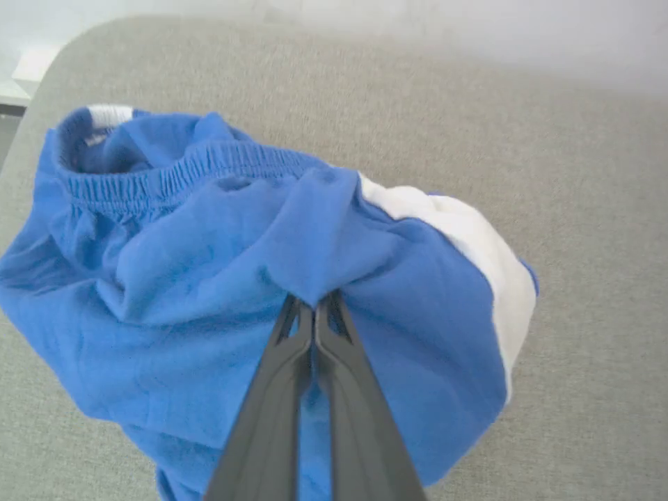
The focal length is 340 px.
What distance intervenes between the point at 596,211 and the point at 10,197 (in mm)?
429

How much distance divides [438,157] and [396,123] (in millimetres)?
44

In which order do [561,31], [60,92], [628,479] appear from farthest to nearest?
1. [561,31]
2. [60,92]
3. [628,479]

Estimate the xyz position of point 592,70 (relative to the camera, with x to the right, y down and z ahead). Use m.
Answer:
(0.277, -0.193, 0.360)

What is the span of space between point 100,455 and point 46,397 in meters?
0.049

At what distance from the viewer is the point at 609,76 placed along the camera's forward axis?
1.190ft

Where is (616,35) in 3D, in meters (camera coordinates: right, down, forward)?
(0.272, -0.208, 0.319)

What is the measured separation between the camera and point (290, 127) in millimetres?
261

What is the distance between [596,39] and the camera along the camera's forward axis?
1.074 ft

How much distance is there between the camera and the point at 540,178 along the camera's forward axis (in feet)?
0.885

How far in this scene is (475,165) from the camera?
267 mm

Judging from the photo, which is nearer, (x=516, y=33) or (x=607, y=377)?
(x=607, y=377)

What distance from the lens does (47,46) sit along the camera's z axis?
469 mm

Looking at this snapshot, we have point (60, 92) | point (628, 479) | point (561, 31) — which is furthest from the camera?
point (561, 31)

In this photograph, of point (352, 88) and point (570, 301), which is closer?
point (570, 301)

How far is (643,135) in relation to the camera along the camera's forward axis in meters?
0.303

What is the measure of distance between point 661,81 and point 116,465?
0.585 m

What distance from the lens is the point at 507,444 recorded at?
19.9 centimetres

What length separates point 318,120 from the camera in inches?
10.55

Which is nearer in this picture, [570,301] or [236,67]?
[570,301]

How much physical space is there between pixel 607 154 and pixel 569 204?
0.075 meters

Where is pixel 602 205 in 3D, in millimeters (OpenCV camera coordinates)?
(209, -35, 267)

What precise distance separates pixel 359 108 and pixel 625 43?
28.5cm
